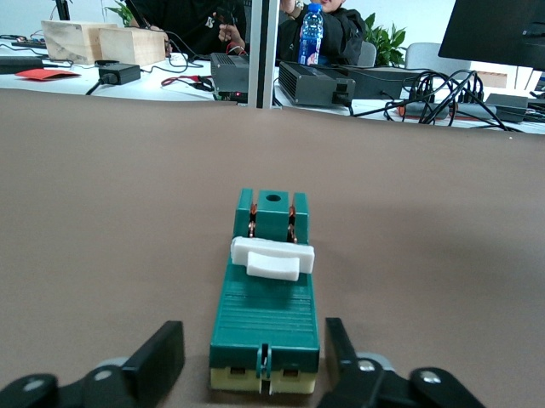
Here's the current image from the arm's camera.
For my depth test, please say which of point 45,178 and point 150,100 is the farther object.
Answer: point 150,100
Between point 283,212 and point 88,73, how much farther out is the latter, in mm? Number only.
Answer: 585
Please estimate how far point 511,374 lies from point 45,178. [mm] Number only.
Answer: 356
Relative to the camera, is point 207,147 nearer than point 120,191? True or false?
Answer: False.
